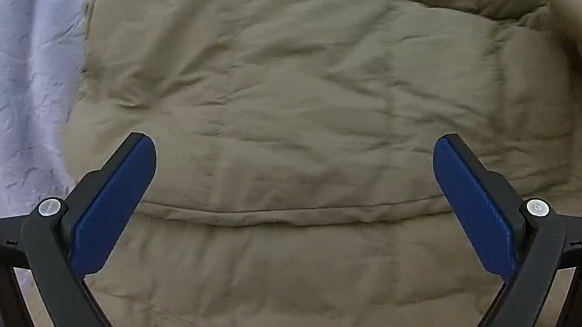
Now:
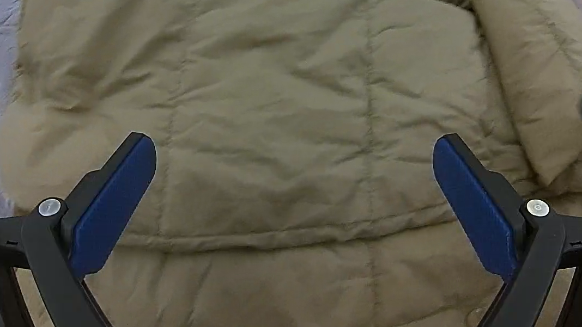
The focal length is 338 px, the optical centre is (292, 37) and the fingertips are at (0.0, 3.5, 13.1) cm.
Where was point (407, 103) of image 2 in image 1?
[423, 102]
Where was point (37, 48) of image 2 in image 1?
[103, 56]
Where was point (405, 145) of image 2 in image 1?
[420, 139]
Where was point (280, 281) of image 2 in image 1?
[310, 254]
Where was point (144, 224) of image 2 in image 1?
[195, 200]
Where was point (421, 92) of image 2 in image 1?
[436, 93]
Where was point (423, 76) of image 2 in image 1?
[438, 80]
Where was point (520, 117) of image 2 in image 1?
[530, 117]
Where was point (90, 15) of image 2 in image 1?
[150, 28]
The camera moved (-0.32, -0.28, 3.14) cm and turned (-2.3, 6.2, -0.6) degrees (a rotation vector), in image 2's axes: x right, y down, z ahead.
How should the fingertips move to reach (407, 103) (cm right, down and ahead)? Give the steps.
Match in image 1: (423, 102)
Lens distortion: too large to triangulate
Depth ≈ 17.5 cm
Right of the camera ≈ 6.3 cm
Down from the camera ≈ 3.6 cm
From the fingertips = (right, down, depth) − fingertips = (6.3, 3.6, 17.5) − (0.0, 3.5, 13.1) = (6.3, 0.1, 4.4) cm
Between the fingers? no
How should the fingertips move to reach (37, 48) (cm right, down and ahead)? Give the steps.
Match in image 1: (103, 56)
Lens distortion: too large to triangulate
Depth ≈ 13.8 cm
Right of the camera ≈ -13.1 cm
Down from the camera ≈ 0.6 cm
From the fingertips = (right, down, depth) − fingertips = (-13.1, 0.6, 13.8) − (0.0, 3.5, 13.1) = (-13.1, -2.9, 0.7) cm
Between the fingers? no
